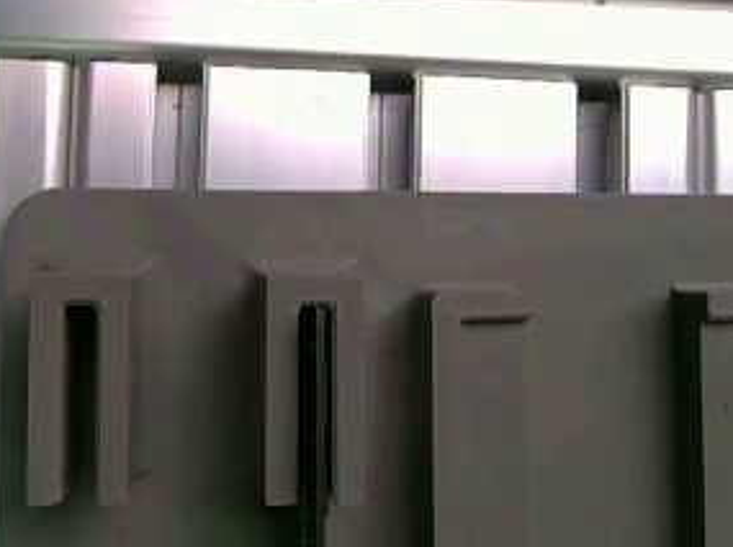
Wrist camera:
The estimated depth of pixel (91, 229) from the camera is 6.9 inches.
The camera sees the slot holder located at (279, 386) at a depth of 6.4 inches.
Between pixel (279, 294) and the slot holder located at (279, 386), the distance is 0.6 inches.
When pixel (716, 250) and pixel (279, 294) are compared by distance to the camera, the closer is pixel (279, 294).
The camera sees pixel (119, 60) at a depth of 7.1 inches.
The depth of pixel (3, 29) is 6.9 inches.
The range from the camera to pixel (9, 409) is 6.9 inches.
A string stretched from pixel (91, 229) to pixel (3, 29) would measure 1.6 inches.
